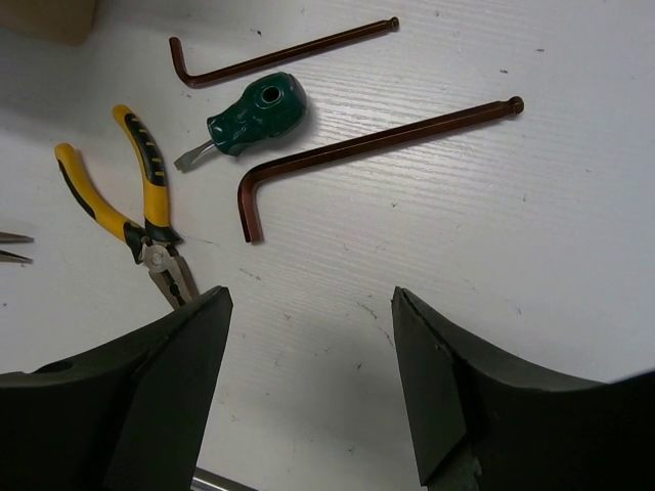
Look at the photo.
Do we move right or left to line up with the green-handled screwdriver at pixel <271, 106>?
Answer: left
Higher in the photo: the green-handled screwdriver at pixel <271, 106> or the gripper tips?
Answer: The green-handled screwdriver at pixel <271, 106>
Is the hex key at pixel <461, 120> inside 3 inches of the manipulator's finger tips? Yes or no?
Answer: No
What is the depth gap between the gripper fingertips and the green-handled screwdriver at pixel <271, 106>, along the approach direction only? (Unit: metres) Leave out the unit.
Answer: 0.124
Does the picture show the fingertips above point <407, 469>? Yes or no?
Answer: Yes
